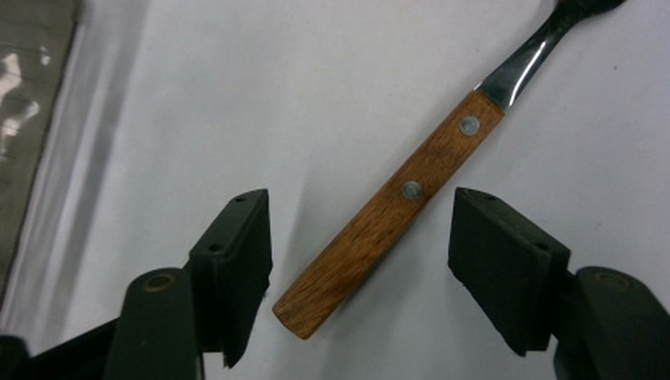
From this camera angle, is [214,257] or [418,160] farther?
[418,160]

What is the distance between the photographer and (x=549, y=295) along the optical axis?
0.067m

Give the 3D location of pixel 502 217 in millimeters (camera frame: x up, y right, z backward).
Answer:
(-6, 38, -79)

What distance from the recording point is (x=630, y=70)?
116mm

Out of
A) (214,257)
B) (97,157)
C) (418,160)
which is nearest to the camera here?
(214,257)

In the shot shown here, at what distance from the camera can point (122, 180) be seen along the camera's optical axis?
0.131 metres

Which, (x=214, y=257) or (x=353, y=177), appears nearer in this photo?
(x=214, y=257)

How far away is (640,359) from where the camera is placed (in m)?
0.048

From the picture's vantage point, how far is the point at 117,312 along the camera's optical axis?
12.9 cm

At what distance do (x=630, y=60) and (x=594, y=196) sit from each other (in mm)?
47

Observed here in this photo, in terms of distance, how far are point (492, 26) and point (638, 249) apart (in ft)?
0.290

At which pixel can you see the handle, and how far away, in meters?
(395, 214), 0.112 meters

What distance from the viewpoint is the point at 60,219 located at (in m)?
0.133

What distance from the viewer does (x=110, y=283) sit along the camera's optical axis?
0.426 ft

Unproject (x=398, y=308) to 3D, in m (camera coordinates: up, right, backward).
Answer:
(-0.040, 0.022, -0.120)

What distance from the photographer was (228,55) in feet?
0.424

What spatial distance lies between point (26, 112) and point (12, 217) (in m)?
0.039

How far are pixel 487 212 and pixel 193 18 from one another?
0.404 ft
